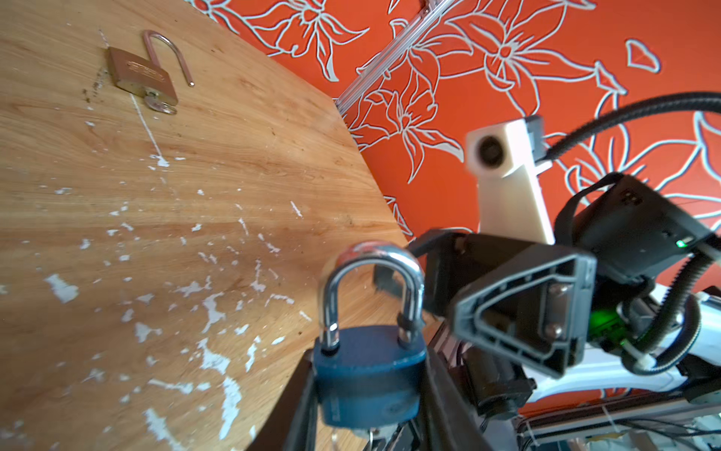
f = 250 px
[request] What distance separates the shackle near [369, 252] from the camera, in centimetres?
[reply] 7.2
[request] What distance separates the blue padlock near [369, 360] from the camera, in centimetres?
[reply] 7.8
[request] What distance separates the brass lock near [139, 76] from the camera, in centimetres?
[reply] 28.0
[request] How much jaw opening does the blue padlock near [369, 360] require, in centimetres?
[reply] 3.4
